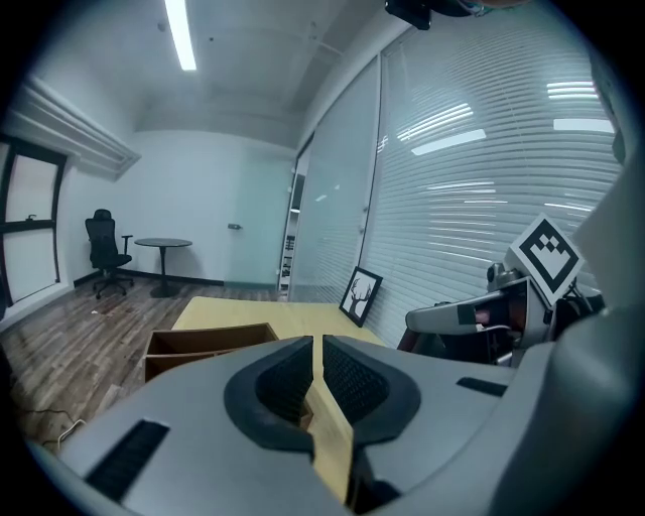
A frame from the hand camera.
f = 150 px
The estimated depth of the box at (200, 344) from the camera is 0.19 m.
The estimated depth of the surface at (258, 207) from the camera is 2.31 m.
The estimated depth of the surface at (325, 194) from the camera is 1.07 m.
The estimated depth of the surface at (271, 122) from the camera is 2.10 m.
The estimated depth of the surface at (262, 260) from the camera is 2.49 m.
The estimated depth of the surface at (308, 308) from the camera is 0.60 m.
